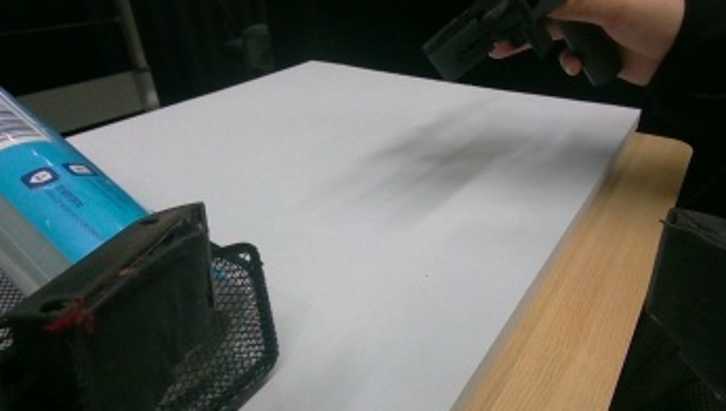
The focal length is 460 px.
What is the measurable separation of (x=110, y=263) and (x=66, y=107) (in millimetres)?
2140

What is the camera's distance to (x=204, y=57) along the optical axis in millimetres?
2284

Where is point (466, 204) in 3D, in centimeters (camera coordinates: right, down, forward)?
(8.1, -0.1, 34.9)

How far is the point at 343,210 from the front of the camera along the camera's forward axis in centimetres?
35.0

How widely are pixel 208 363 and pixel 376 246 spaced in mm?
145

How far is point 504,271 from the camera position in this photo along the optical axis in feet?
0.909

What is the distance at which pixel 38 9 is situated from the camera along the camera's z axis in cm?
182.2

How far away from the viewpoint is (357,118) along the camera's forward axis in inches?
20.88

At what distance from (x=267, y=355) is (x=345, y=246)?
0.110 m

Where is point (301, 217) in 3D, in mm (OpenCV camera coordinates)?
(-46, 9, 345)

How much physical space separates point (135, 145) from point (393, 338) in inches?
14.89

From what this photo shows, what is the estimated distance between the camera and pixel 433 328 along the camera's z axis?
23.9 centimetres

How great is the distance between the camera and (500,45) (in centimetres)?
36.4

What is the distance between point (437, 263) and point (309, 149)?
0.707ft

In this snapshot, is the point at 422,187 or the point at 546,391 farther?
the point at 422,187

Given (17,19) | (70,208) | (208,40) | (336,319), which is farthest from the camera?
(208,40)

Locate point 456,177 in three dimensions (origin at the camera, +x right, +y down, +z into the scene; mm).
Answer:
(81, -24, 389)

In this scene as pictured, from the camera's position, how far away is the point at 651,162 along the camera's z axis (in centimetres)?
43.3

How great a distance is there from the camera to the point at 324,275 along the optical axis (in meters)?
0.283

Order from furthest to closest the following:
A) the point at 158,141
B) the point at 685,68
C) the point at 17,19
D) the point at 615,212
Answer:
the point at 17,19 → the point at 158,141 → the point at 615,212 → the point at 685,68

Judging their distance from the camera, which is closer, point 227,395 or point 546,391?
point 227,395

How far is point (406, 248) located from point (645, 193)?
0.234 metres

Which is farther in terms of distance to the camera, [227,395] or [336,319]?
[336,319]
